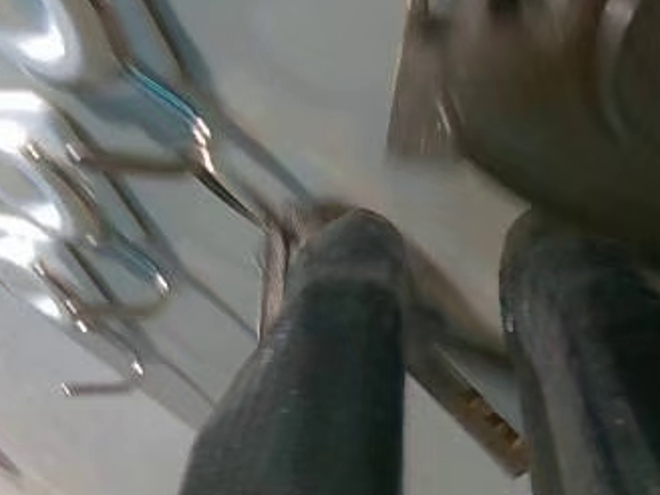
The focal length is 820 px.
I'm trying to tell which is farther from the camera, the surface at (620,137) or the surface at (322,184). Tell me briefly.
It would be the surface at (322,184).
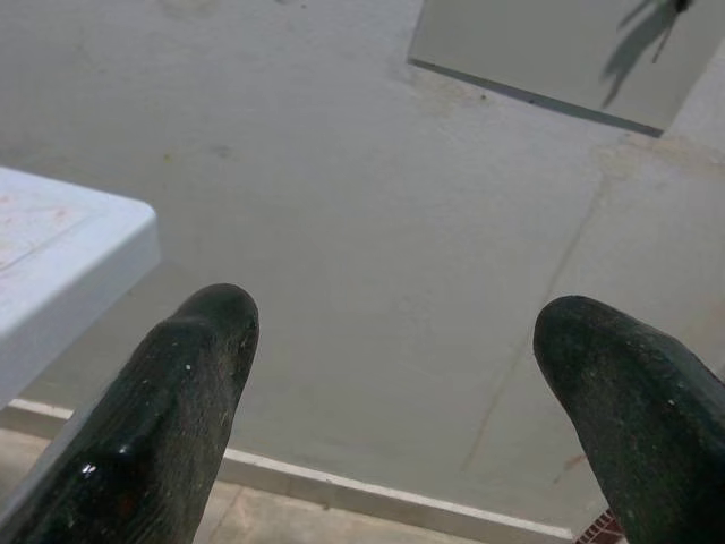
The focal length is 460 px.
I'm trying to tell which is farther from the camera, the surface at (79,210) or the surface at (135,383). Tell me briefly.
It would be the surface at (79,210).
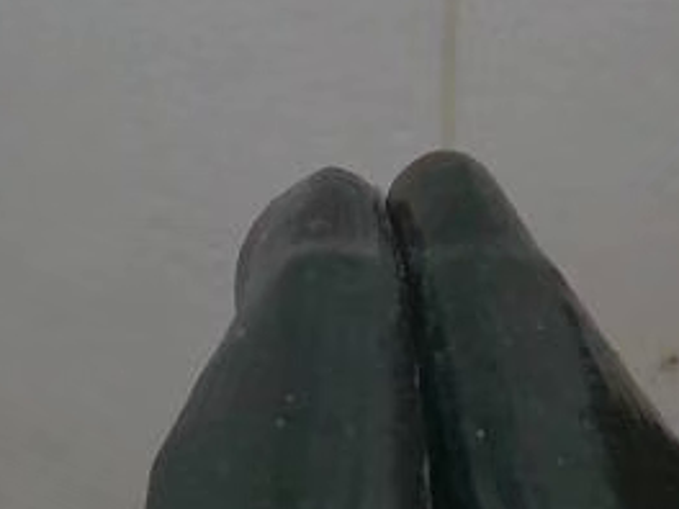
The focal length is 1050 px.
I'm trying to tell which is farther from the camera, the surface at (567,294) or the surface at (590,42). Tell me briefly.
It would be the surface at (590,42).
